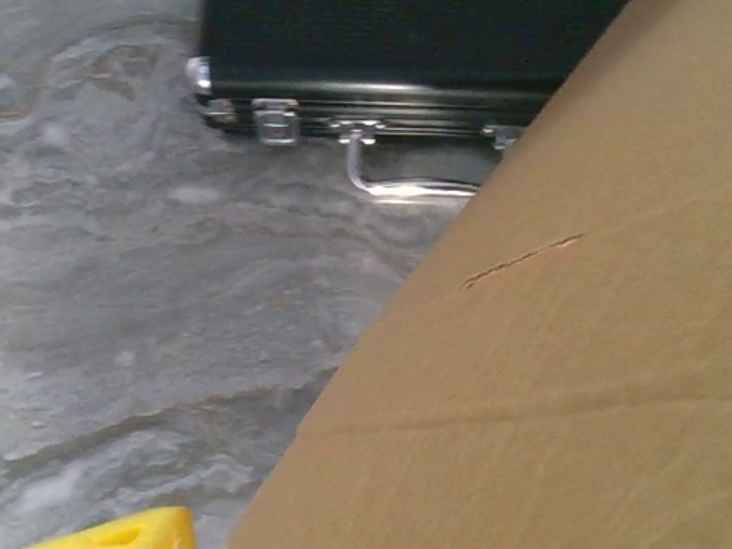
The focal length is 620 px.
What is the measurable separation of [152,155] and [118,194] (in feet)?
0.12

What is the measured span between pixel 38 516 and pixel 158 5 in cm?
36.1

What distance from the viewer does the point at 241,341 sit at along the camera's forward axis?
360 millimetres

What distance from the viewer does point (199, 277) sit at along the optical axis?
0.38 meters

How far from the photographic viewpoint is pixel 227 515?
12.69 inches

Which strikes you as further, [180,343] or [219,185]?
[219,185]

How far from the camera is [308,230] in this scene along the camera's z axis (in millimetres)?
389

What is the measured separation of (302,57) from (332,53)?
0.68 inches

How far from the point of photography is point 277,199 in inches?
15.62

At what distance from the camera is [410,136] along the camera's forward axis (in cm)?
41.1

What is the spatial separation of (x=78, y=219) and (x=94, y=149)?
0.174ft

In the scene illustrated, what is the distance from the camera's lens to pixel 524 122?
0.38 meters

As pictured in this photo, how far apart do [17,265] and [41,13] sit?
0.20 metres

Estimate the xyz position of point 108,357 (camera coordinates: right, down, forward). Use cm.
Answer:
(-15.3, 4.9, 35.4)

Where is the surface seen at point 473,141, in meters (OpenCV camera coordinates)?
(0.069, -0.086, 0.409)

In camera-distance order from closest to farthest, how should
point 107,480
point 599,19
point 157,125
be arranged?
point 107,480, point 599,19, point 157,125

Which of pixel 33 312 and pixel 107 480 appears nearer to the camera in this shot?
pixel 107 480

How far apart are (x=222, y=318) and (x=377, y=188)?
12.6 cm

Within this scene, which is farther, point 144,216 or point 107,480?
point 144,216

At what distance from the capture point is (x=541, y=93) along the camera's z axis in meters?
0.36

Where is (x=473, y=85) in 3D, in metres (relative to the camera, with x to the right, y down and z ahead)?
(0.061, -0.107, 0.360)

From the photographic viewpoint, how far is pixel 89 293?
0.37 m

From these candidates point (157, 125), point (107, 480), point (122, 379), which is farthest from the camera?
point (157, 125)
